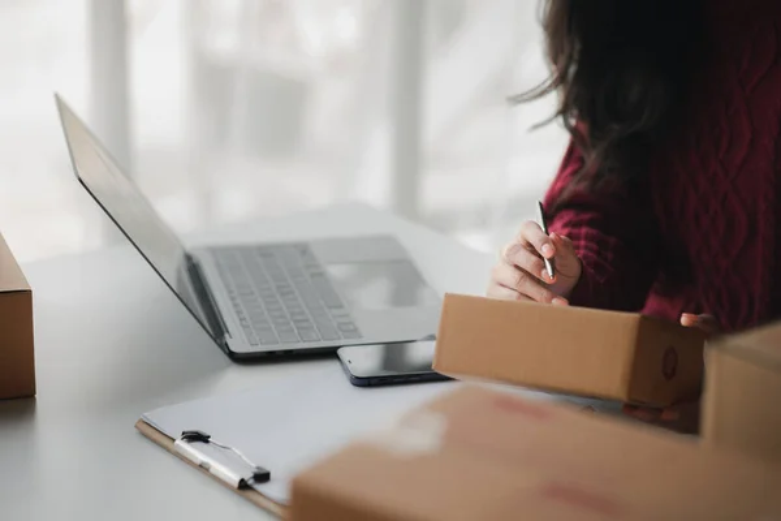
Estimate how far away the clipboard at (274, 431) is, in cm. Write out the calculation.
Edge pixels: (169, 452), (450, 383)
True size parallel to the image plane ≈ 30.9 cm
Size in pixels = √((450 - 169)² + (452 - 383)²) = 289 px
Focal length ≈ 1660 px
Depth = focal length × true size / size in pixels = 1660 × 30.9 / 289 = 177.5 cm
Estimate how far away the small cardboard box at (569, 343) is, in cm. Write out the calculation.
Edge pixels: (438, 330), (703, 369)
True size parallel to the image plane ≈ 26.3 cm
Size in pixels = √((703 - 438)² + (369 - 330)²) = 268 px
Depth = focal length × true size / size in pixels = 1660 × 26.3 / 268 = 162.9 cm
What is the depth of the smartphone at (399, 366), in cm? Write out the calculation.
Edge pixels: (337, 350), (448, 379)
True size parallel to the image plane ≈ 13.2 cm
Size in pixels = √((448 - 337)² + (379 - 350)²) = 115 px
Depth = focal length × true size / size in pixels = 1660 × 13.2 / 115 = 190.5 cm
